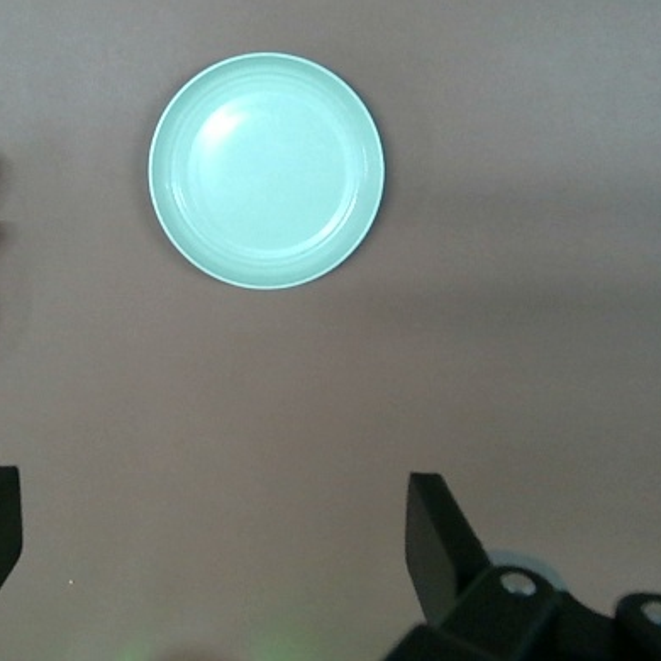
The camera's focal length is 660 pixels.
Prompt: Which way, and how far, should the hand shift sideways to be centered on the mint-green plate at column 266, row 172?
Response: 2 centimeters right

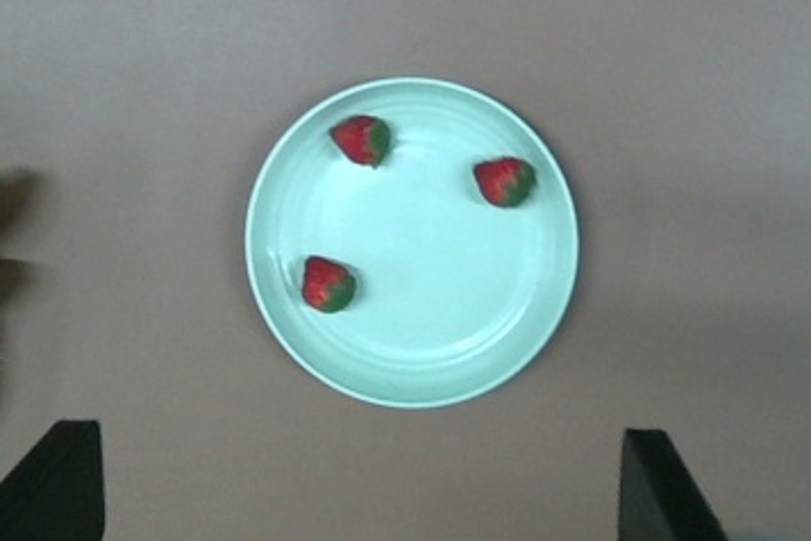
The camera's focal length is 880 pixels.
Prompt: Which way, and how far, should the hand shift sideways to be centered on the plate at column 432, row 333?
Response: 2 centimeters right

